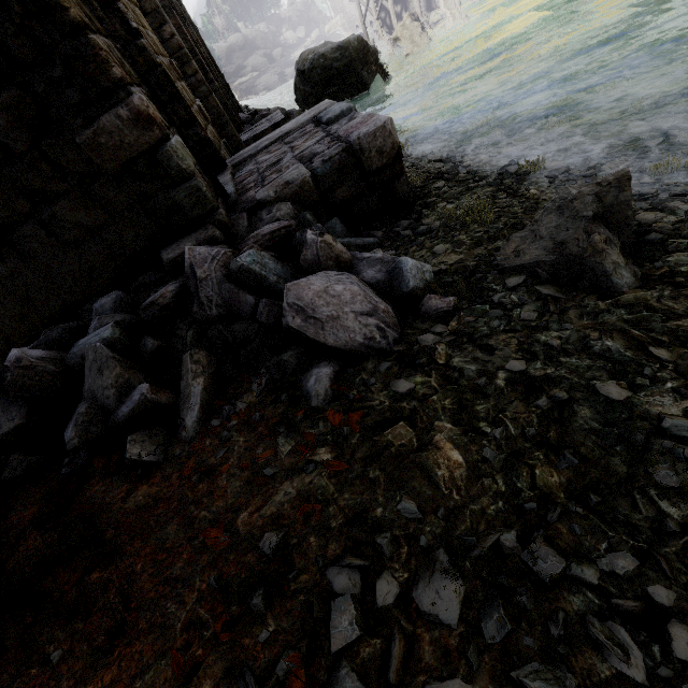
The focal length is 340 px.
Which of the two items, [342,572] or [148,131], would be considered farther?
[148,131]

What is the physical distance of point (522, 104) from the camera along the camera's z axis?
8.37 meters

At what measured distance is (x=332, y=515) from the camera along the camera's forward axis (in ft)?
5.61

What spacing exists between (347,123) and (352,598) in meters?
5.53

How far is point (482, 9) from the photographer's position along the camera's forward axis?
2286 centimetres

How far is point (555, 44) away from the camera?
1146 centimetres

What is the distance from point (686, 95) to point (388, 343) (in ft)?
23.0

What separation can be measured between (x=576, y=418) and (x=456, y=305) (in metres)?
1.23

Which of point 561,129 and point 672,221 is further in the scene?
point 561,129

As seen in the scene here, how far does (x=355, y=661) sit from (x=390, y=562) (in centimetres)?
35

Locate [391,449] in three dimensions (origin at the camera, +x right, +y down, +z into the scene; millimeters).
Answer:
(267, 592, 1923)

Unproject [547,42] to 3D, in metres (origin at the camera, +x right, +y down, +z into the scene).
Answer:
(7.07, -10.47, 11.95)

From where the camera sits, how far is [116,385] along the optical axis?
101 inches

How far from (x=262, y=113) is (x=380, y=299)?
933 inches

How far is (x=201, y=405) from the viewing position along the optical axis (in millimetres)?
2533

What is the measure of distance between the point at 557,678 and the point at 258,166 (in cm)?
638

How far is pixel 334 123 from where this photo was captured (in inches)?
209

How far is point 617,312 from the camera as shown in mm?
2322

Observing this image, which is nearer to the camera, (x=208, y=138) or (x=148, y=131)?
(x=148, y=131)

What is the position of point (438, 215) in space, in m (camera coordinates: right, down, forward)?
(1.20, -1.64, 4.39)

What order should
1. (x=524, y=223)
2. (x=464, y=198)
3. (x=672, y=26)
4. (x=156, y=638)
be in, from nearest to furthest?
(x=156, y=638) < (x=524, y=223) < (x=464, y=198) < (x=672, y=26)

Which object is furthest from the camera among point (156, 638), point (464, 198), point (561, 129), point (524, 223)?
point (561, 129)

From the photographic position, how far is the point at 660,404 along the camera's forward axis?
5.72 feet
